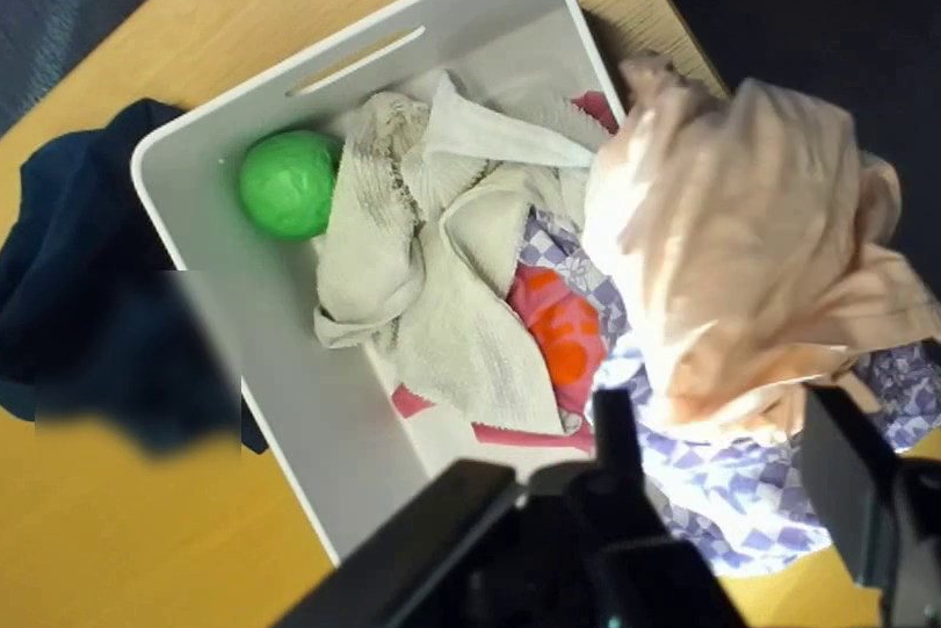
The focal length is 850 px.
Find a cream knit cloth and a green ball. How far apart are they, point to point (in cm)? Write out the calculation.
Cream knit cloth: at (418, 247), depth ~ 62.1 cm
Green ball: at (288, 168), depth ~ 58.6 cm
Difference in the image plane ~ 9.7 cm
Depth difference = 62.1 - 58.6 = 3.5 cm
Straight-line distance = sqrt(difference in the image plane**2 + depth difference**2) = sqrt(9.7**2 + 3.5**2) = 10.3 cm
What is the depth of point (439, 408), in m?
0.690
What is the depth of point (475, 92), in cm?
62.8
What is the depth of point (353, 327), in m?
0.614
